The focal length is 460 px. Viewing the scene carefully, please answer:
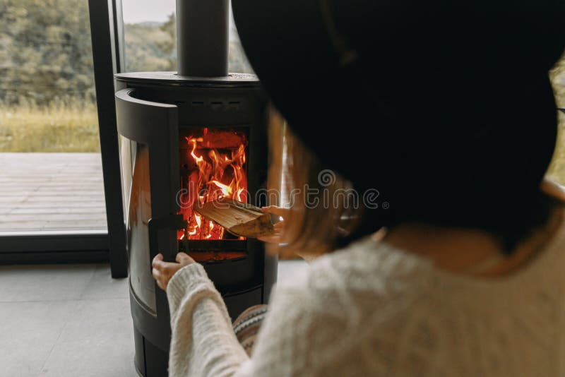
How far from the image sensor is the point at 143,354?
1.59m

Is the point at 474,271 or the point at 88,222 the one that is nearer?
the point at 474,271

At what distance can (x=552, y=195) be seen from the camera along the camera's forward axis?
580 millimetres

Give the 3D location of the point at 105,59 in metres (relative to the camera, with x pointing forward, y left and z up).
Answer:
(1.99, 0.77, 0.56)

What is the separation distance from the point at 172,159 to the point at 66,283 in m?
1.46

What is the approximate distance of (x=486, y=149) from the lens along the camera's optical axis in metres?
0.46

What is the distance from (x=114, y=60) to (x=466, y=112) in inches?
74.5

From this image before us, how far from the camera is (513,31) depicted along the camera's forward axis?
17.8 inches

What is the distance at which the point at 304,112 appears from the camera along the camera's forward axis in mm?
514

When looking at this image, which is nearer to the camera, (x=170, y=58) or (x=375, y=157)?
(x=375, y=157)

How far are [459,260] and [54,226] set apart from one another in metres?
2.44

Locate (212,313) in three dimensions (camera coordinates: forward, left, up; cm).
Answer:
(83, 13, -23)

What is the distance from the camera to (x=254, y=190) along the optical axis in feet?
4.64

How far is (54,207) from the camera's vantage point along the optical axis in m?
2.47

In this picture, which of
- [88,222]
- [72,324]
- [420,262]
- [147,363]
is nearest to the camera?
[420,262]

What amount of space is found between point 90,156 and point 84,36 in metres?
0.59

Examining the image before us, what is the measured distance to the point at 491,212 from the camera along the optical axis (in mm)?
484

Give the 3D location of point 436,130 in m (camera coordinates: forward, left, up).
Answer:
(0.45, -0.15, 0.06)

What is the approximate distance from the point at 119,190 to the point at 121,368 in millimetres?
812

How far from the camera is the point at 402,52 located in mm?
445

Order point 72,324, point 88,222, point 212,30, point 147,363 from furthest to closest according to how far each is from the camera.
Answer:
point 88,222 > point 72,324 > point 147,363 > point 212,30

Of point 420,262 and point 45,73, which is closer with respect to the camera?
point 420,262

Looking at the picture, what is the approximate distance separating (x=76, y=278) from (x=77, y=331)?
0.46m
